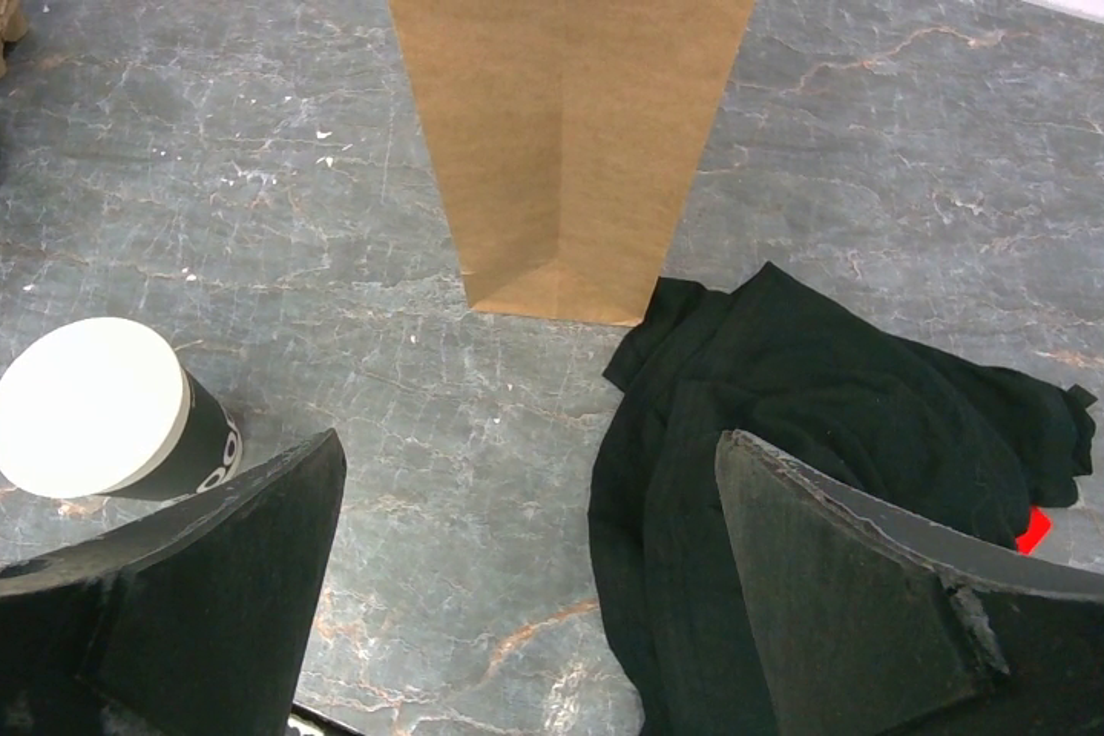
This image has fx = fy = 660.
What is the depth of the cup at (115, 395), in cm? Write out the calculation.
Physical size: about 8.8 cm
Edge pixels: (115, 318), (115, 496)
Size in the image = 496 - 318 = 178 px
Distance from the camera = focal length * physical size / size in the image = 660 * 8.8 / 178 = 32.6 cm
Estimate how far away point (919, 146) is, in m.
0.506
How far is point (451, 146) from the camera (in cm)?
28.9
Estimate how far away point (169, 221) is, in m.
0.470
